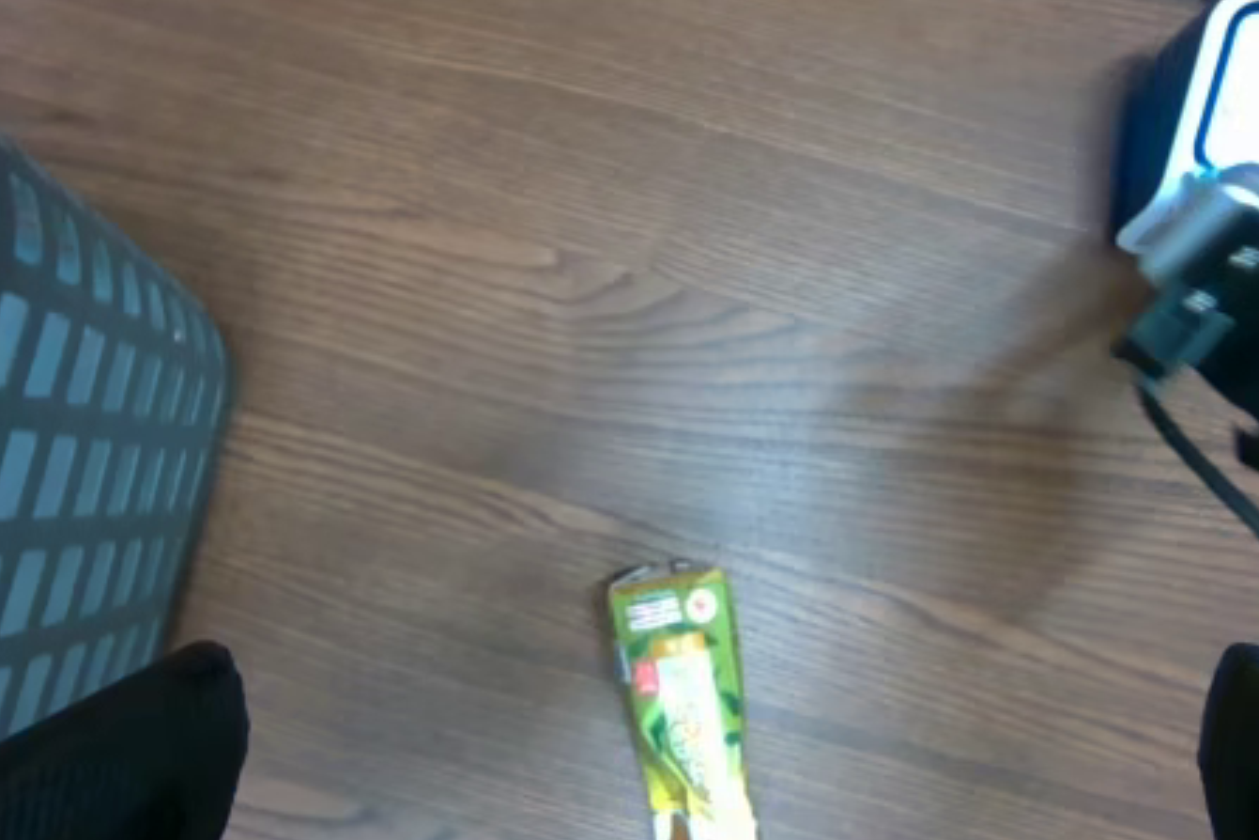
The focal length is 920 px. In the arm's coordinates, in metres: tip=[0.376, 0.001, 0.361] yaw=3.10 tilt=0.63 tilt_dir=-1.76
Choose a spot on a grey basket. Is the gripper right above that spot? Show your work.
Grey basket: at (12, 353)
Going straight down, the gripper lands at: (626, 563)
Offset right in the picture ≈ -0.174 m
Offset up in the picture ≈ 0.062 m
Picture right, in the arm's axes = (cos(yaw), sin(yaw)) = (cos(3.10), sin(3.10)) = (-0.999, 0.042)
Picture up, in the arm's axes = (-sin(yaw), cos(yaw)) = (-0.042, -0.999)
Move = offset right * picture right + offset up * picture up = -0.174 * (-0.999, 0.042) + 0.062 * (-0.042, -0.999) = (0.171, -0.069) m
New position = tip + move = (0.376, 0.001) + (0.171, -0.069) = (0.547, -0.068) m
Length of the move = sqrt(0.171^2 + (-0.069)^2) = 0.184 m
Lined up (within 0.02 m)? 0.184 >= 0.02, so no
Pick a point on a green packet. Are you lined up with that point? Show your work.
Green packet: at (668, 596)
Going straight down, the gripper lands at: (626, 563)
Offset right in the picture ≈ 0.019 m
Offset up in the picture ≈ -0.013 m
Picture right, in the arm's axes = (cos(yaw), sin(yaw)) = (cos(3.10), sin(3.10)) = (-0.999, 0.042)
Picture up, in the arm's axes = (-sin(yaw), cos(yaw)) = (-0.042, -0.999)
Move = offset right * picture right + offset up * picture up = 0.019 * (-0.999, 0.042) + (-0.013) * (-0.042, -0.999) = (-0.018, 0.014) m
New position = tip + move = (0.376, 0.001) + (-0.018, 0.014) = (0.358, 0.015) m
Length of the move = sqrt((-0.018)^2 + 0.014^2) = 0.023 m
Lined up (within 0.02 m)? 0.023 >= 0.02, so no
